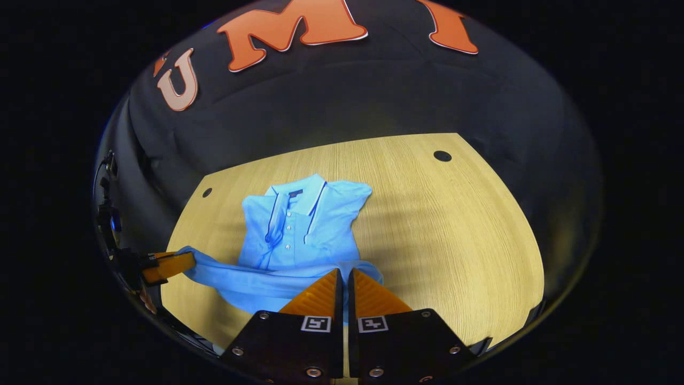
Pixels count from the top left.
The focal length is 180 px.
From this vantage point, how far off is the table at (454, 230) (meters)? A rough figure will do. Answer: 0.26 m
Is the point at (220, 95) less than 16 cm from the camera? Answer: no
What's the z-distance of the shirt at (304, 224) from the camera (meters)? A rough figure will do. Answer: 0.33 m
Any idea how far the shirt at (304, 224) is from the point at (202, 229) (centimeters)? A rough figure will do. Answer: 36 cm
